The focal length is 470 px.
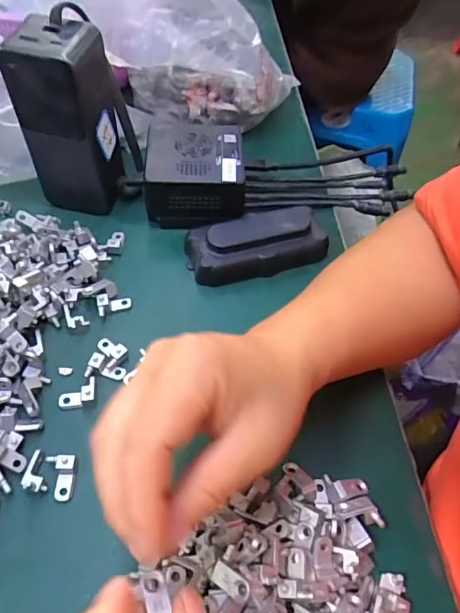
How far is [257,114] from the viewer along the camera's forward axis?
1.415 feet

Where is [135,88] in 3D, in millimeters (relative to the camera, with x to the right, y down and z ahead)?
(-88, -205, 441)

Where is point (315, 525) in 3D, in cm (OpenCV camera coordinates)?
(4.4, 11.4, 24.4)

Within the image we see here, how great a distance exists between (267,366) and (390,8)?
689 millimetres

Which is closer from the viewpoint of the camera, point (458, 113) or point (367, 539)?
point (367, 539)

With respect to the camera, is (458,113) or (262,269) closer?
(262,269)

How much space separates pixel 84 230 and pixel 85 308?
0.070 m

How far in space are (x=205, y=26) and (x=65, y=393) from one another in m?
0.303

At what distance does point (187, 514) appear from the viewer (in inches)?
7.16

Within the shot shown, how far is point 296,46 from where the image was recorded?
683mm

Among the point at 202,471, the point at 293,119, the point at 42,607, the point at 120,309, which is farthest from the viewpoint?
the point at 293,119

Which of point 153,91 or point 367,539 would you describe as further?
point 153,91

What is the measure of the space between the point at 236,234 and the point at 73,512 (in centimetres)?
21.2

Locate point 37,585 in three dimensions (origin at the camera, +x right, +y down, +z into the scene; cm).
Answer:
(-9.9, 14.3, 24.1)

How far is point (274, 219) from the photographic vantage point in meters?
0.363

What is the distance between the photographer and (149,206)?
37.1 centimetres

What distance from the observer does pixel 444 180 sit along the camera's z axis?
30.7cm

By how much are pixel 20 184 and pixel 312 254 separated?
247 mm

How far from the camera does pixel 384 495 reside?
27.5 centimetres

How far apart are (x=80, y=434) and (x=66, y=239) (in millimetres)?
157

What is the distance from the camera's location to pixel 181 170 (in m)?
0.355

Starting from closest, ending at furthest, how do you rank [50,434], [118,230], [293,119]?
[50,434]
[118,230]
[293,119]

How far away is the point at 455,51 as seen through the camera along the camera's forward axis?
60.76 inches
